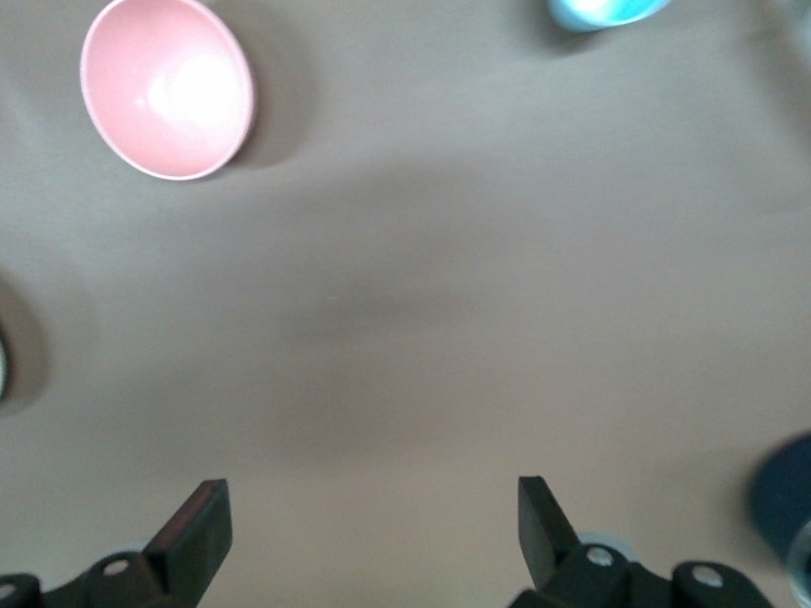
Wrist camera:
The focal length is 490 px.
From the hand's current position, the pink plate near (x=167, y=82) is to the left.
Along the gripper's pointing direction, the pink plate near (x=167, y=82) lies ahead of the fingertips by 10.8 inches.
